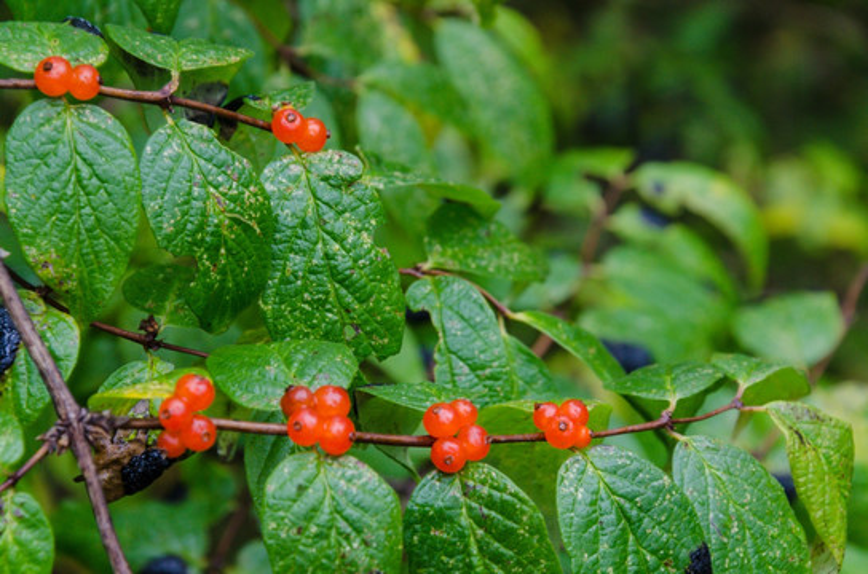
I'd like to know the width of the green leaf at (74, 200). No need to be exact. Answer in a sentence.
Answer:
The breadth of the green leaf at (74, 200) is about 3 cm.
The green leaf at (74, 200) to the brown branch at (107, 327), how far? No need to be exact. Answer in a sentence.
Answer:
The distance from the green leaf at (74, 200) to the brown branch at (107, 327) is 3 cm.
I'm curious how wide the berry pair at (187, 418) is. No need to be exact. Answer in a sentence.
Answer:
To grasp the berry pair at (187, 418), the gripper must open about 1 cm.
